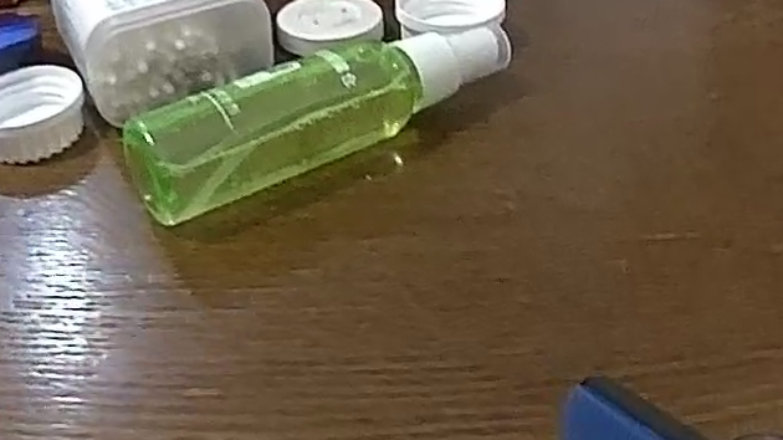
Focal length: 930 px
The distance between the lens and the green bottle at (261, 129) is 26.1cm.
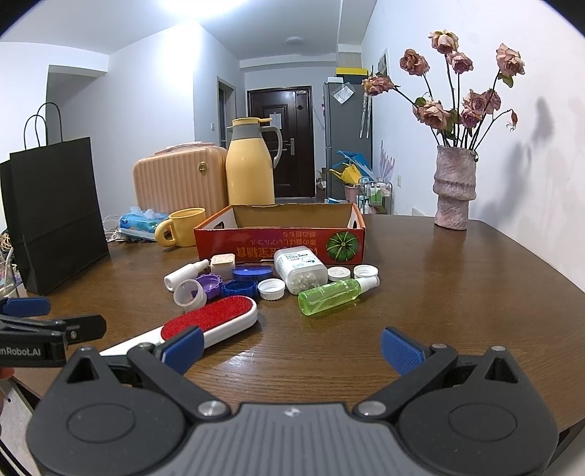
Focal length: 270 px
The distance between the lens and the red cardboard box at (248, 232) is 49.9cm.
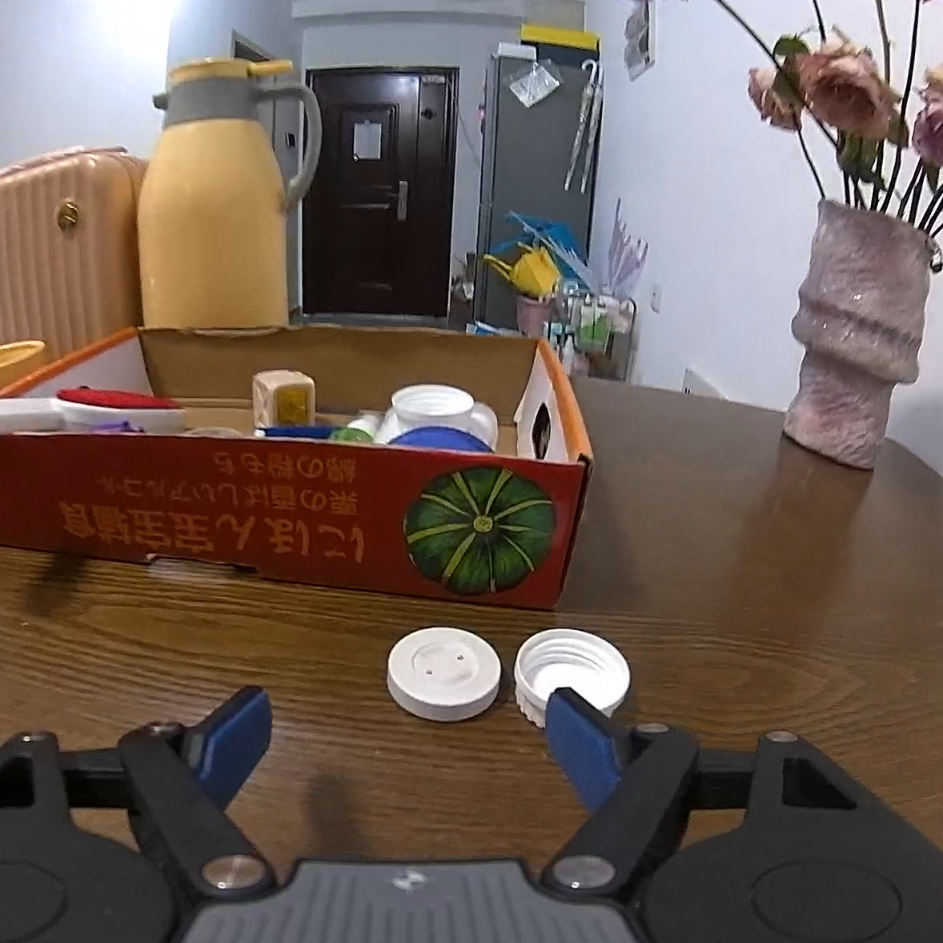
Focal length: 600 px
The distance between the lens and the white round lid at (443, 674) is 20.9cm.
